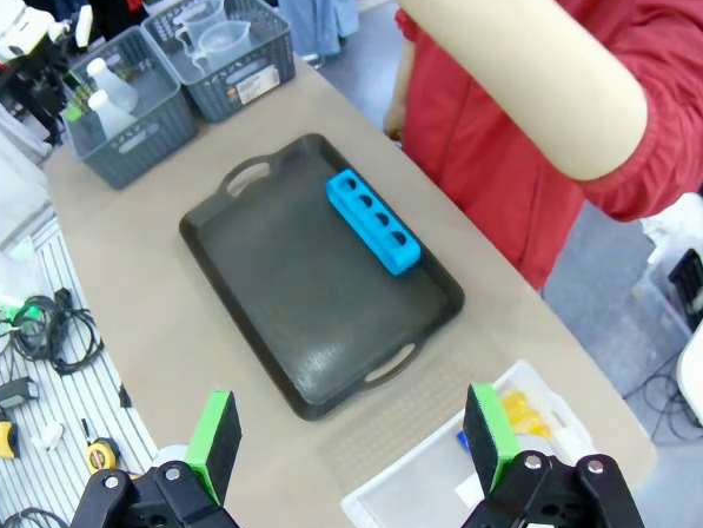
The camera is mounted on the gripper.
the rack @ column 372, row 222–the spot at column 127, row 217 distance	45.2cm
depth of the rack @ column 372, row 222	59.9cm
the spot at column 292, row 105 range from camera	77.1cm
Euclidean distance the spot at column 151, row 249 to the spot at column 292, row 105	37.0cm
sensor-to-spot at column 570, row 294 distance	150.0cm
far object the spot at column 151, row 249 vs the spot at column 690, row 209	The spot at column 690, row 209
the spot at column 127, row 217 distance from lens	70.7cm
